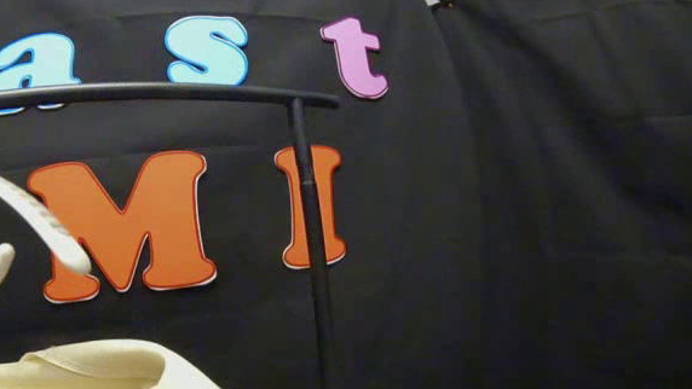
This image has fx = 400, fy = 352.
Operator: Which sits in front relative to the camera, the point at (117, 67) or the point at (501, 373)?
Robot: the point at (117, 67)
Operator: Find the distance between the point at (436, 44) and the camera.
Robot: 132 cm
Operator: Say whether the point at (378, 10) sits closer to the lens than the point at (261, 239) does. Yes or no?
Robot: no
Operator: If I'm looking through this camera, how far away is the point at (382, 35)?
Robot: 121 cm
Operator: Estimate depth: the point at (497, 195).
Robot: 123 cm
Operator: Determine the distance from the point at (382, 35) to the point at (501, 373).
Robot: 132 cm
